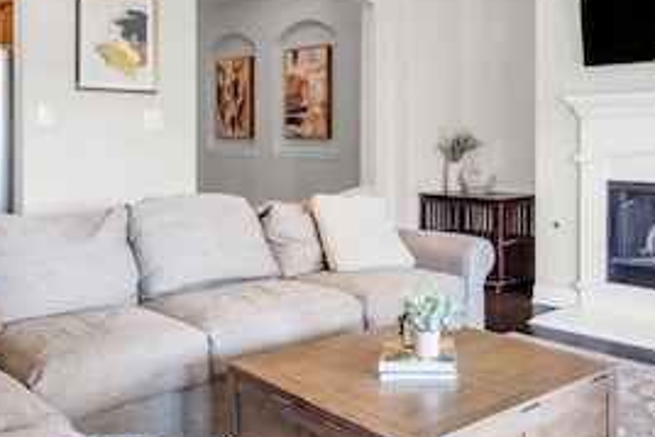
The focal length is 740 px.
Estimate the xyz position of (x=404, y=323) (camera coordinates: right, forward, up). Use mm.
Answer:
(265, 2492, -339)

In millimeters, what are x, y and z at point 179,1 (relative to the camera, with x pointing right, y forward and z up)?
(-942, 4908, 1431)

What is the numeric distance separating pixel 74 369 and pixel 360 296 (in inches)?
49.7

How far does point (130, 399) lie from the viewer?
110 inches

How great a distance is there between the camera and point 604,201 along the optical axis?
4.69m

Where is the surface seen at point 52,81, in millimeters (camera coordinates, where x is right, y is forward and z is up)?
(-1547, 4485, 807)

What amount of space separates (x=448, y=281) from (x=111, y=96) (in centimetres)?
238

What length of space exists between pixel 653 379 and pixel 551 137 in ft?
6.49

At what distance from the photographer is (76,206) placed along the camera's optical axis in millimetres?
4656

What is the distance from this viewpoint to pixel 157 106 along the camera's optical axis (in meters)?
4.89

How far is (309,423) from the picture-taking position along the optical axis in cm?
220

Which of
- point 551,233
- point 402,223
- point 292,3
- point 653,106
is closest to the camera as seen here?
point 653,106

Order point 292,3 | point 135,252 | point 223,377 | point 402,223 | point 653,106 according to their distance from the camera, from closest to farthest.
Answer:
1. point 223,377
2. point 135,252
3. point 653,106
4. point 402,223
5. point 292,3

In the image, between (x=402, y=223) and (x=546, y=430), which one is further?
(x=402, y=223)

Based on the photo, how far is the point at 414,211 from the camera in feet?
20.4

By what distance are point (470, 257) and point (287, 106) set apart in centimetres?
462

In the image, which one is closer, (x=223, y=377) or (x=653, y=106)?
(x=223, y=377)

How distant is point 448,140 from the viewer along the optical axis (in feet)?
20.8

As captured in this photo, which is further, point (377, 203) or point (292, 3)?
point (292, 3)

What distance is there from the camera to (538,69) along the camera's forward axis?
497 centimetres

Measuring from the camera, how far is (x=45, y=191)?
4532mm

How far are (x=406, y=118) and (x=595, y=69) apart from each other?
182 centimetres

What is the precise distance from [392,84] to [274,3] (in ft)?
8.90
